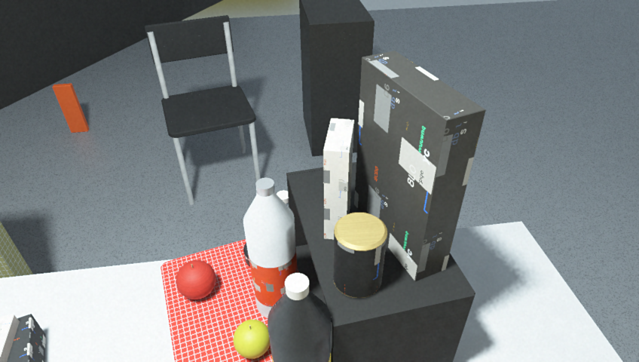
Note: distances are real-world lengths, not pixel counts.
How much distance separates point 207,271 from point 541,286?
0.700 m

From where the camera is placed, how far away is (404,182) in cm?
62.8

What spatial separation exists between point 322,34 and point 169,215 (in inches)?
49.01

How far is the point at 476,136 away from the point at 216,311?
0.622 m

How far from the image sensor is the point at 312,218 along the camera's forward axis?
2.599 ft

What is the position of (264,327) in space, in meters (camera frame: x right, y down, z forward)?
(-0.100, 0.266, 0.804)

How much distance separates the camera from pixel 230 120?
223.0 cm

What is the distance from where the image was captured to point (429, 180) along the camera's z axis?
0.568 metres

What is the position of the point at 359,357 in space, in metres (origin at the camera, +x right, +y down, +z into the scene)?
(0.063, 0.274, 0.687)

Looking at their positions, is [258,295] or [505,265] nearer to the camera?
[258,295]

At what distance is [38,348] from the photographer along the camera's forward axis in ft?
2.630

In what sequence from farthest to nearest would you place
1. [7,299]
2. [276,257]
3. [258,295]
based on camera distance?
[7,299] > [258,295] > [276,257]

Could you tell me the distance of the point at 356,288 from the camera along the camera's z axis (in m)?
0.638

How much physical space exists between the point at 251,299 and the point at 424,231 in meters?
0.454

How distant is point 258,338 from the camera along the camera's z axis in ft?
2.574

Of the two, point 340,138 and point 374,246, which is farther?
point 340,138

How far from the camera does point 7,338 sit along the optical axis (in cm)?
75.7

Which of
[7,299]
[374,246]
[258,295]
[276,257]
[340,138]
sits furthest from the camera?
[7,299]

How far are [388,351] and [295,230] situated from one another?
371mm

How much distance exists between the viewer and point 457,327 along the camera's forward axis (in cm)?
70.3

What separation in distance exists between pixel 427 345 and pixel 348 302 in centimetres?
17.0

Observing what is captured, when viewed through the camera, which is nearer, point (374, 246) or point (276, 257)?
point (374, 246)

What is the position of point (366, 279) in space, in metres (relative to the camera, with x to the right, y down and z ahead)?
(0.067, 0.139, 0.626)
